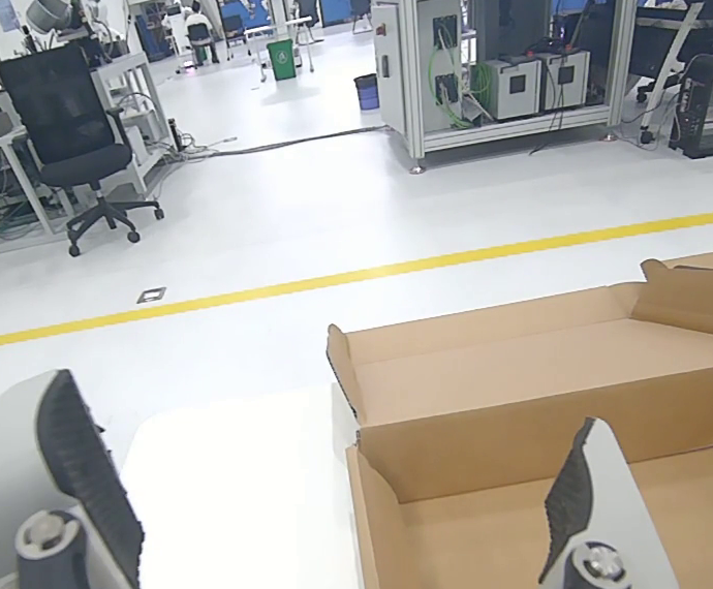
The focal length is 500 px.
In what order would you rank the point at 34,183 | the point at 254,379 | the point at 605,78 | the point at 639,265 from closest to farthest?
the point at 254,379
the point at 639,265
the point at 605,78
the point at 34,183

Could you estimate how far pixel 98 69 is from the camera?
10.704 ft

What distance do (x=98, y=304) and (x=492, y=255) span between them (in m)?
1.840

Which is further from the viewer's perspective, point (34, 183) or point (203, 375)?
point (34, 183)

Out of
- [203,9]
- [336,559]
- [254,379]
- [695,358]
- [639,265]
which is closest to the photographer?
[336,559]

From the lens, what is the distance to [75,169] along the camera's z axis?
2896 millimetres

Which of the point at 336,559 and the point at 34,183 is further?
the point at 34,183

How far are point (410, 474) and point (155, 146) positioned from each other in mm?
4370

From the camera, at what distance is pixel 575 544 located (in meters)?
0.083

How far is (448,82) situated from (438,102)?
0.391 ft

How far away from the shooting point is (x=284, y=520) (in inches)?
14.09

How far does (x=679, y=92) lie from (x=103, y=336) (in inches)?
122.48

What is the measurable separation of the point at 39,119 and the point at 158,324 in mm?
1819

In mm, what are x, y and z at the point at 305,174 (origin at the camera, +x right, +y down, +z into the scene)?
(-340, -778, 3435)

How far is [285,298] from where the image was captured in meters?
2.107

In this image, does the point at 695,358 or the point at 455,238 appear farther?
the point at 455,238

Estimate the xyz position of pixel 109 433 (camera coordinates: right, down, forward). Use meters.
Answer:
(-0.822, 0.449, 1.531)

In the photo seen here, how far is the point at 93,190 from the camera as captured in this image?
311.2 cm

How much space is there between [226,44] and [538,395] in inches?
289.74

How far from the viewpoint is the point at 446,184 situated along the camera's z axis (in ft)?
9.557

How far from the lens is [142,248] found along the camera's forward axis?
2.852 m

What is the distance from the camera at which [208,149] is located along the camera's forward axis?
178.13 inches

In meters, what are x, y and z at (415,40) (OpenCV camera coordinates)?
(0.297, -1.279, 2.800)
